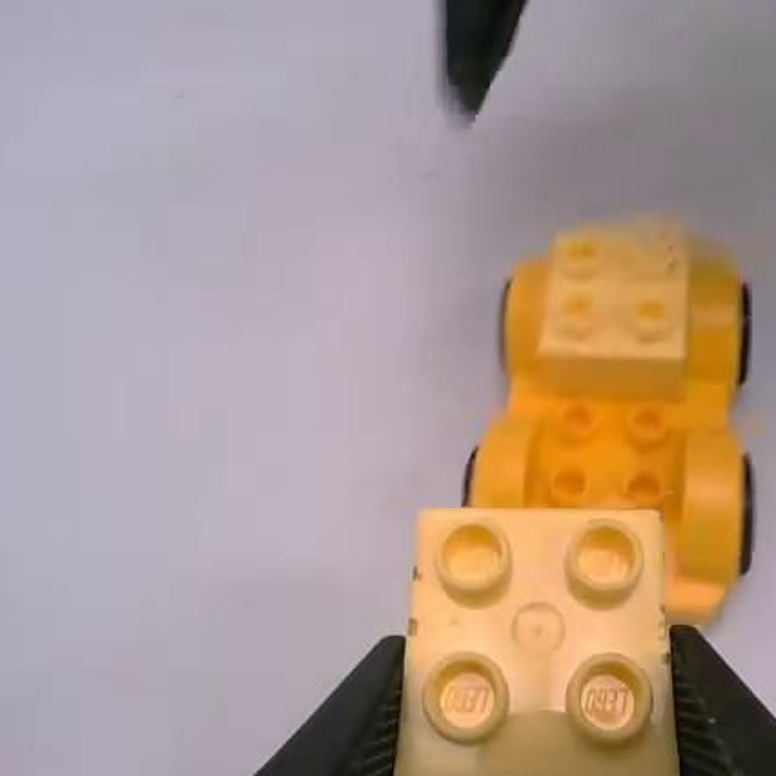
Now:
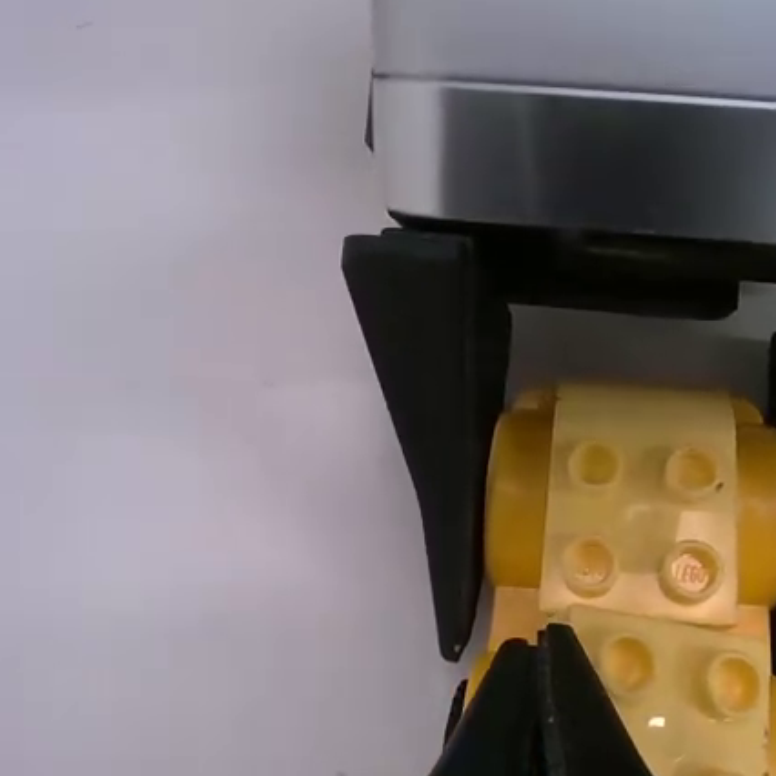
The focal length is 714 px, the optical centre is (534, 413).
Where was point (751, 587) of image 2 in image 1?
moved
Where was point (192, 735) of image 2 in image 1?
[321, 577]
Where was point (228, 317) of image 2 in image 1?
[333, 272]
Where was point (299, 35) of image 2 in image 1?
[378, 64]
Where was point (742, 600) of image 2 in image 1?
moved
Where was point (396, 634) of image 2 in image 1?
hidden
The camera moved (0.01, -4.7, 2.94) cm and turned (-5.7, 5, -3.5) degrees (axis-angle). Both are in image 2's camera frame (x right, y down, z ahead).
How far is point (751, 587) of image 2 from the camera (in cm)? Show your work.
Match in image 1: it moved, so can't triangulate
Depth by eye ≈ 12.2 cm
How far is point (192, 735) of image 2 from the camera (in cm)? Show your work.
Match in image 1: (321, 577)
Lens distortion: small
Without the rotation = (321, 577) rotated by (5.7, -5, 3.5) degrees = (248, 492)
Shift in y = 492 − 735 = -243 px
Pixels from centre = 492 − 413 = 79 px
Depth = (focal length × move down − pixels from centre × move ahead) ÷ shift = (714 × (-4.7) − 79 × 2.94) ÷ (-243) = (-3355.8 − 232.26) ÷ (-243) = -3588.06 ÷ (-243) = 14.8 cm
